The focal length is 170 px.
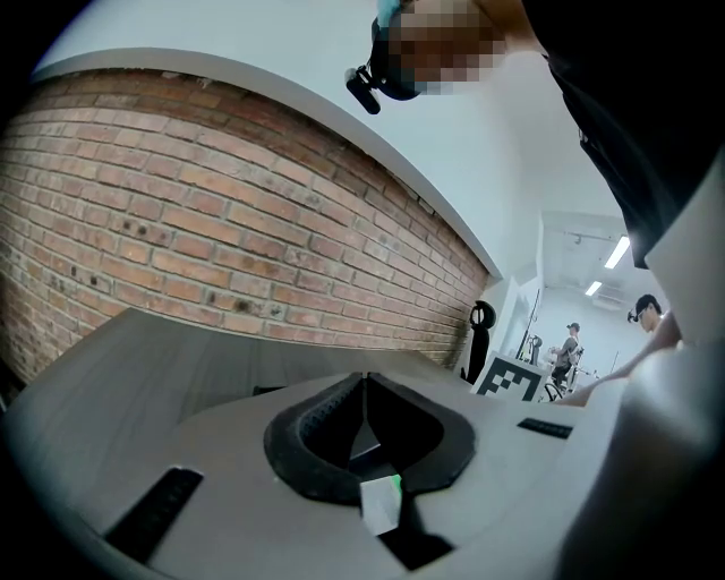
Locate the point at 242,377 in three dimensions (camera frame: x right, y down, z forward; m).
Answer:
(-0.258, 0.189, 0.290)

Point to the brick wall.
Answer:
(170, 227)

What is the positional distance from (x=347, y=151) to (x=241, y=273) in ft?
1.595

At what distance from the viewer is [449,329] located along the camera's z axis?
3.575 ft

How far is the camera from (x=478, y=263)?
3.679 ft

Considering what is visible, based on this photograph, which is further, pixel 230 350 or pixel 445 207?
pixel 445 207

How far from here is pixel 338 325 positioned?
0.603 metres

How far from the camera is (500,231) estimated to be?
2.951ft

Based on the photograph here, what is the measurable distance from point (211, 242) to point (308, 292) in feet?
1.002

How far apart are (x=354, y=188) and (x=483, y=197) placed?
26.73 inches

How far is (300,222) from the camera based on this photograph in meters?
0.452

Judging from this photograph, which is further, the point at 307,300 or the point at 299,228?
the point at 307,300

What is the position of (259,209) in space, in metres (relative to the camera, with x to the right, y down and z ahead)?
(-0.277, -0.208, 0.384)

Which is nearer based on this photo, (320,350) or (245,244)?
(245,244)

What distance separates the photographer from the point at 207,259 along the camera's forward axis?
0.341m

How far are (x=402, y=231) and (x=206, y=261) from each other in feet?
2.156

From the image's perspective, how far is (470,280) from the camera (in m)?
1.102

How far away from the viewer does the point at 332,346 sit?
60.5 centimetres
